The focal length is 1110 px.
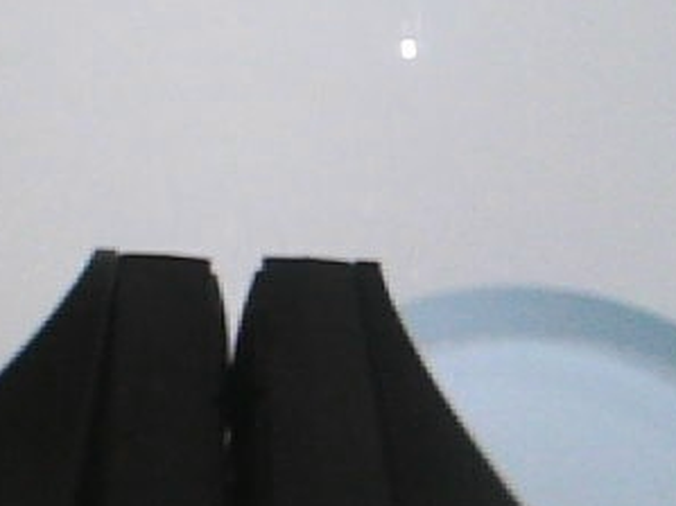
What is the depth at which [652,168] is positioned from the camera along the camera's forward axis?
0.488 meters

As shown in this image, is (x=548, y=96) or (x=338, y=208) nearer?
(x=338, y=208)

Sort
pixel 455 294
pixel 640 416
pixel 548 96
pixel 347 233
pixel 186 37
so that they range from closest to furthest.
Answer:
pixel 640 416 < pixel 455 294 < pixel 347 233 < pixel 548 96 < pixel 186 37

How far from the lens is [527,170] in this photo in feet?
1.613

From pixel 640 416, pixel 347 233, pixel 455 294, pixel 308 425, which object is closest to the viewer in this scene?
pixel 308 425

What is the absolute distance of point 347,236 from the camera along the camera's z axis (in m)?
0.470

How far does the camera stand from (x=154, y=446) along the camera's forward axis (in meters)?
0.086

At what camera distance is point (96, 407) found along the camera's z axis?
0.289 feet

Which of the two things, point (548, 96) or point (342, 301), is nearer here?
point (342, 301)

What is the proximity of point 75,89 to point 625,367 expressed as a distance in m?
0.297

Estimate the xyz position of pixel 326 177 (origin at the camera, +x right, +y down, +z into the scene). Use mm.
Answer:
(-5, -33, 495)

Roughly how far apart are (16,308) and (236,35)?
0.203 meters

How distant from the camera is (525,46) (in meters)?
0.556

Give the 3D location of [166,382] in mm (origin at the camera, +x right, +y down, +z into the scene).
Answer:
(-14, 11, 93)

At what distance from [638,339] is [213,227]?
0.573ft

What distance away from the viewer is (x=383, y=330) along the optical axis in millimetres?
104

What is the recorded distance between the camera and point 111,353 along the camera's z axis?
96 millimetres

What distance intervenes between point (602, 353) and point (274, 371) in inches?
13.49

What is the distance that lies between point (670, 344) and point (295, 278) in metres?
0.330

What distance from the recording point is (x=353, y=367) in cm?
9.8

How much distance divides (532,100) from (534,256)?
0.099m

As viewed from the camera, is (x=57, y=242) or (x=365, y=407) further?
(x=57, y=242)

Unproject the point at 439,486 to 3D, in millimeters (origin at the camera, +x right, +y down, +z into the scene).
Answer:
(7, 17, 86)
